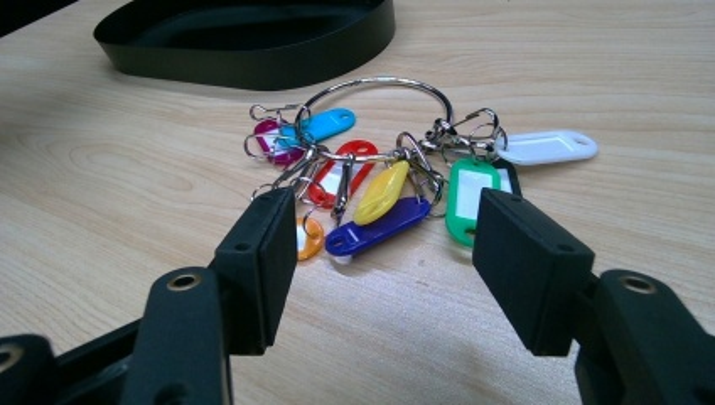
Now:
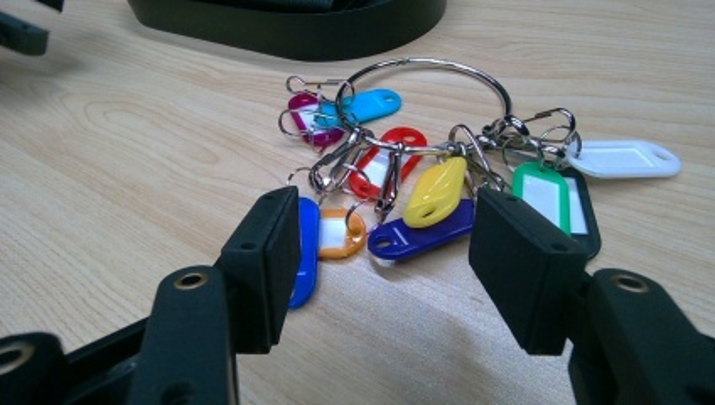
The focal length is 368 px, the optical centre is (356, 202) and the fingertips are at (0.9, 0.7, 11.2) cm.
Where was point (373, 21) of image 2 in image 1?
[325, 49]
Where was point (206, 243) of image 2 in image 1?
[183, 261]
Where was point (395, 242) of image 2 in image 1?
[348, 240]
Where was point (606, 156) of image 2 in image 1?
[532, 146]
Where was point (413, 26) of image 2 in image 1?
[366, 50]
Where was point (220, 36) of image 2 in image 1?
[191, 76]
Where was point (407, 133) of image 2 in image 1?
[360, 145]
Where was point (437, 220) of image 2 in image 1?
[378, 215]
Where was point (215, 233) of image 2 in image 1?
[190, 251]
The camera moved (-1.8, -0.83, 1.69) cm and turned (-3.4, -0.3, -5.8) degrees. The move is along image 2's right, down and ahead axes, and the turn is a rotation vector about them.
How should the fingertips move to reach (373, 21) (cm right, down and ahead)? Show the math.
Same point in image 1: (325, 49)
Lens distortion: small
Without the rotation = (325, 49) rotated by (3.4, 0.3, 5.8) degrees = (343, 20)
Shift in x = 343 - 373 = -30 px
Pixels from centre = 343 - 356 = -13 px
Depth = (focal length · move right - pixels from centre · move ahead) / shift = (368 · (-1.8) - (-13) · 1.69) / (-30) = (-662.4 - (-21.97)) / (-30) = -640.43 / (-30) = 21.3 cm
Right of the camera = (x - centre x) · depth / focal length = (373 - 356) · 21.3 / 368 = 1.0 cm
Down from the camera = (y - centre y) · depth / focal length = (21 - 202) · 21.3 / 368 = -10.5 cm
Offset = (right, down, depth) - fingertips = (1.0, -10.5, 21.3) - (0.9, 0.7, 11.2) = (0.1, -11.2, 10.1) cm
Is that point where the fingertips would close? no
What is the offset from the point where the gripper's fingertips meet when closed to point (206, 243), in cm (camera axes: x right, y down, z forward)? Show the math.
Same point in image 1: (183, 261)
Lens distortion: small
Without the rotation = (183, 261) rotated by (3.4, 0.3, 5.8) degrees = (182, 221)
Shift in x = 182 - 206 = -24 px
Pixels from centre = 182 - 356 = -174 px
Depth = (focal length · move right - pixels from centre · move ahead) / shift = (368 · (-1.8) - (-174) · 1.69) / (-24) = (-662.4 - (-294.06)) / (-24) = -368.34 / (-24) = 15.3 cm
Right of the camera = (x - centre x) · depth / focal length = (206 - 356) · 15.3 / 368 = -6.2 cm
Down from the camera = (y - centre y) · depth / focal length = (243 - 202) · 15.3 / 368 = 1.7 cm
Offset = (right, down, depth) - fingertips = (-6.2, 1.7, 15.3) - (0.9, 0.7, 11.2) = (-7.1, 1.0, 4.1) cm
Is that point where the fingertips would close? no
